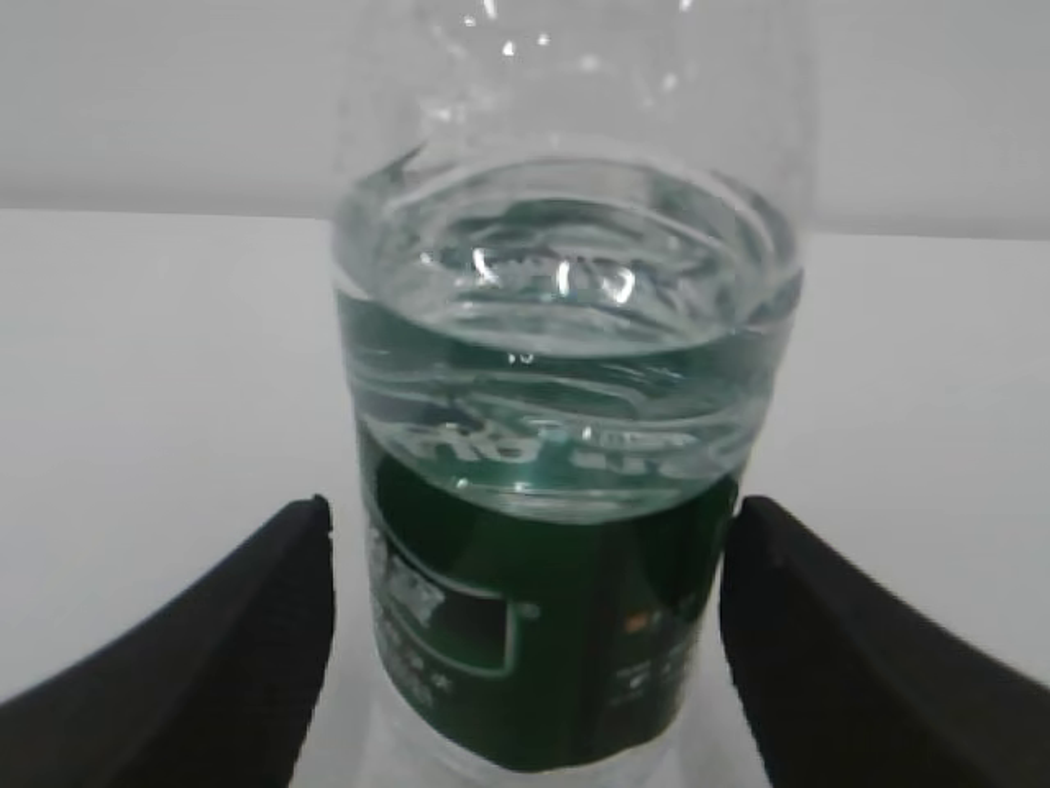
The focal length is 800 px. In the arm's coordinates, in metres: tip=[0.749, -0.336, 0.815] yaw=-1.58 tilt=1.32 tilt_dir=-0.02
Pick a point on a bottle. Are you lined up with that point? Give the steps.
Bottle: pixel (575, 209)
Spot straight below the gripper: (503, 723)
Offset right in the image ≈ 0.031 m
Offset up in the image ≈ 0.227 m
Image right, in the arm's axes = (cos(yaw), sin(yaw)) = (cos(-1.58), sin(-1.58)) = (-0.009, -1.000)
Image up, in the arm's axes = (-sin(yaw), cos(yaw)) = (1.000, -0.009)
Move = offset right * image right + offset up * image up = 0.031 * (-0.009, -1.000) + 0.227 * (1.000, -0.009) = (0.227, -0.033) m
Target = tip + move = (0.749, -0.336) + (0.227, -0.033) = (0.976, -0.369) m
Length of the move = sqrt(0.227^2 + (-0.033)^2) = 0.229 m
Lined up (within 0.02 m)? 0.229 >= 0.02, so no
